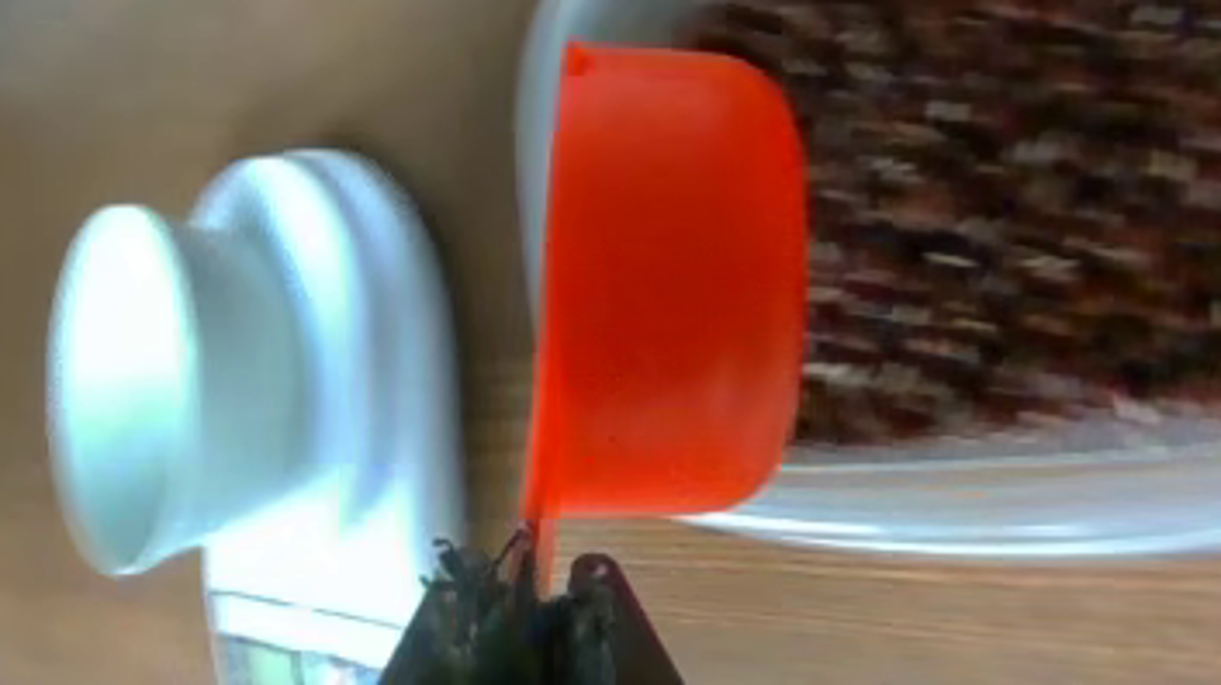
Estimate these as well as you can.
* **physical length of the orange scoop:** 4.4 cm
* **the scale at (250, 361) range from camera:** 34.4 cm
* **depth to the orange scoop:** 9.7 cm
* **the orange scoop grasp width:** 2.4 cm
